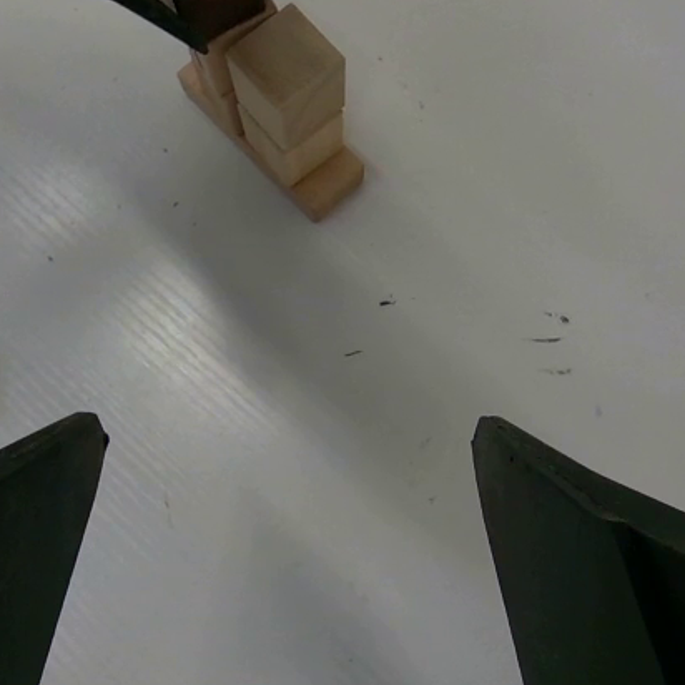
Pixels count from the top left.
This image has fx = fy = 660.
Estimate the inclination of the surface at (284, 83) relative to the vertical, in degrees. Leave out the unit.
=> 87
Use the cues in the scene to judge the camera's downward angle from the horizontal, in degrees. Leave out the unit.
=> 79
